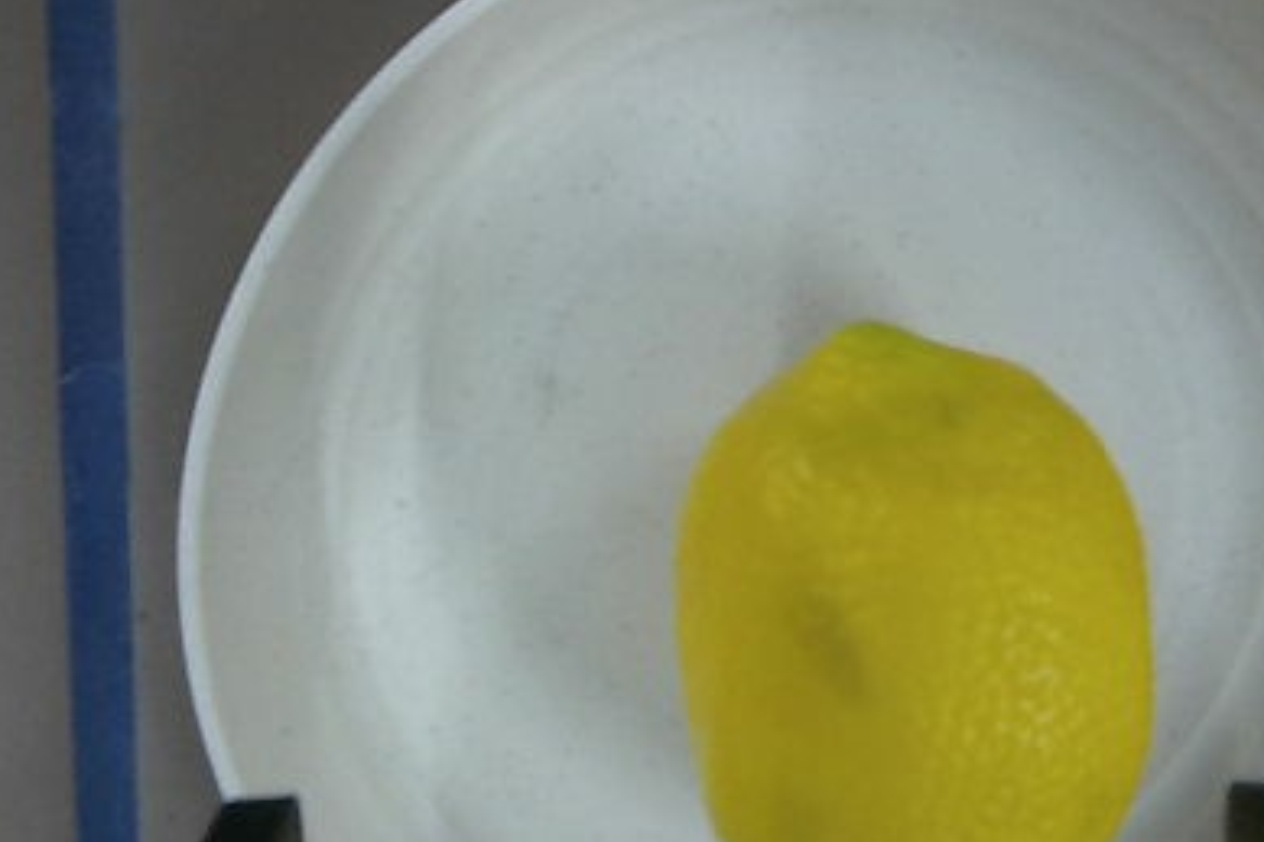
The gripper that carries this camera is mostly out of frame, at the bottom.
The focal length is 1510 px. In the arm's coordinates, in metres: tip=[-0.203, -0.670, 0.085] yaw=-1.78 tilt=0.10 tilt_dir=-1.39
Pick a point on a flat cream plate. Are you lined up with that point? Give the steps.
Flat cream plate: at (508, 479)
Where the gripper would land: (712, 713)
Gap right in the image ≈ -0.025 m
Gap up in the image ≈ 0.022 m
Image right, in the arm's axes = (cos(yaw), sin(yaw)) = (cos(-1.78), sin(-1.78)) = (-0.208, -0.978)
Image up, in the arm's axes = (-sin(yaw), cos(yaw)) = (0.978, -0.208)
Move = gap right × image right + gap up × image up = -0.025 × (-0.208, -0.978) + 0.022 × (0.978, -0.208) = (0.027, 0.020) m
New position = tip + move = (-0.203, -0.670) + (0.027, 0.020) = (-0.176, -0.650) m
Distance to move = √(0.027² + 0.020²) = 0.034 m
Lined up (within 0.02 m)? 0.034 ≥ 0.02, so no
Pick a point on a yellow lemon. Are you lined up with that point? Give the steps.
Yellow lemon: at (911, 638)
Where the gripper would land: (712, 713)
Gap right in the image ≈ 0.022 m
Gap up in the image ≈ 0.014 m
Image right, in the arm's axes = (cos(yaw), sin(yaw)) = (cos(-1.78), sin(-1.78)) = (-0.208, -0.978)
Image up, in the arm's axes = (-sin(yaw), cos(yaw)) = (0.978, -0.208)
Move = gap right × image right + gap up × image up = 0.022 × (-0.208, -0.978) + 0.014 × (0.978, -0.208) = (0.009, -0.024) m
New position = tip + move = (-0.203, -0.670) + (0.009, -0.024) = (-0.194, -0.694) m
Distance to move = √(0.009² + (-0.024)²) = 0.026 m
Lined up (within 0.02 m)? 0.026 ≥ 0.02, so no
